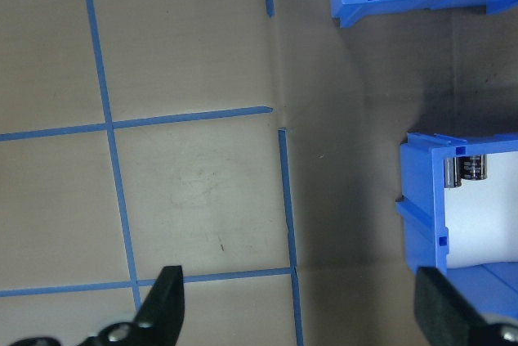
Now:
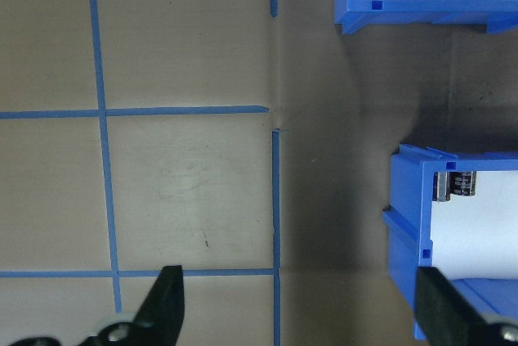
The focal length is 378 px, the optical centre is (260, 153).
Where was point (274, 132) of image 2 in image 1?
[280, 131]
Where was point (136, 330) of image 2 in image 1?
on the gripper
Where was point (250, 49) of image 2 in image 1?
[250, 51]
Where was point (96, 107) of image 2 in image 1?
[103, 121]
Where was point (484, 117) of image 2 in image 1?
[491, 99]
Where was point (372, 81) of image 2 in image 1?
[375, 72]
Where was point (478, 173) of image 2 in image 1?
[488, 155]
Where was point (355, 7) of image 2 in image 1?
[350, 0]
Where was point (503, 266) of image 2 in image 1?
out of view
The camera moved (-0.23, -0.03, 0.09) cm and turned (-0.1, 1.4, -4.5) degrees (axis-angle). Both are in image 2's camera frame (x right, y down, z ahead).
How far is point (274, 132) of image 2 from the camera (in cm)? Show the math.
Match in image 1: (280, 131)
Lens distortion: small
Without the rotation = (280, 131) rotated by (0.1, -1.4, 4.5) degrees = (272, 132)
Parallax in x = 272 - 274 = -2 px, too small to triangulate
Depth by eye ≈ 52.5 cm
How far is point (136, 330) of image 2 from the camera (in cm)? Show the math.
Match in image 1: it moves with the camera, so can't triangulate
Depth by eye ≈ 10.6 cm
